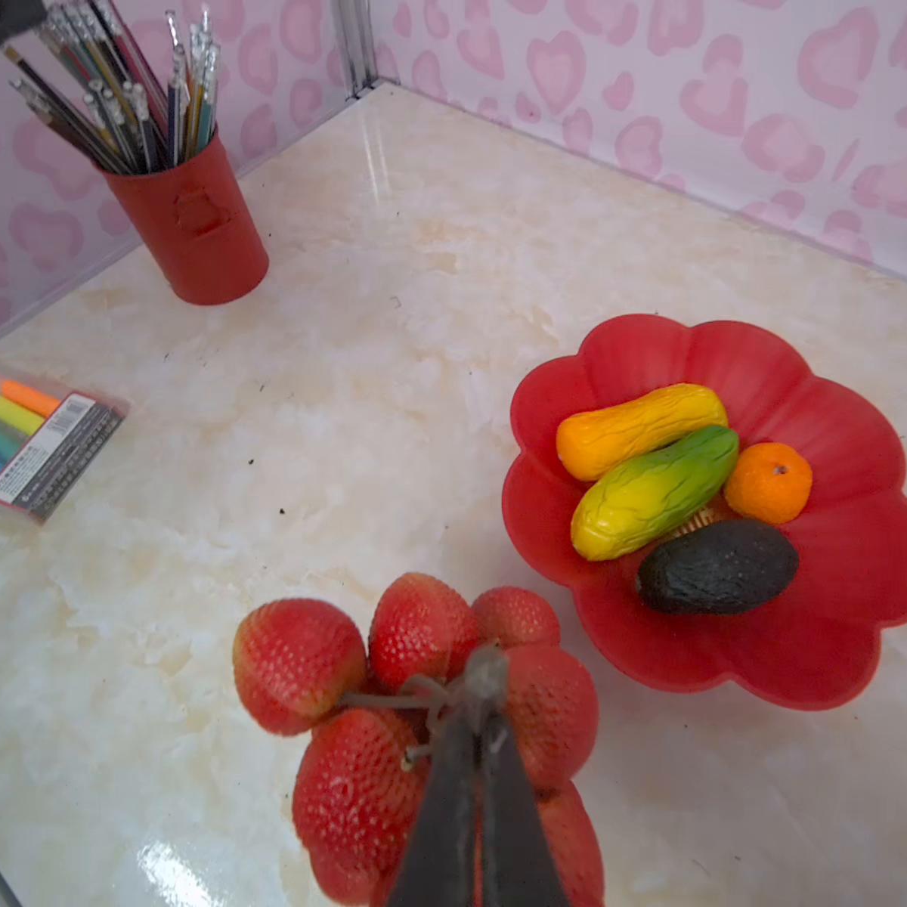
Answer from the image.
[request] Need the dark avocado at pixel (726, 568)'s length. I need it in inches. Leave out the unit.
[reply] 3.5
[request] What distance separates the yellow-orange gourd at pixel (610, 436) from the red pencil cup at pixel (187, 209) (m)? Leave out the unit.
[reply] 0.357
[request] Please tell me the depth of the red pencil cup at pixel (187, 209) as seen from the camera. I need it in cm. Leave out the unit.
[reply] 39.2
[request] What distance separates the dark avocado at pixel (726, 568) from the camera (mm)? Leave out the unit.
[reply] 286
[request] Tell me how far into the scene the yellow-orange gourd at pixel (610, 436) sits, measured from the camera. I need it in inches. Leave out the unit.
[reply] 13.1
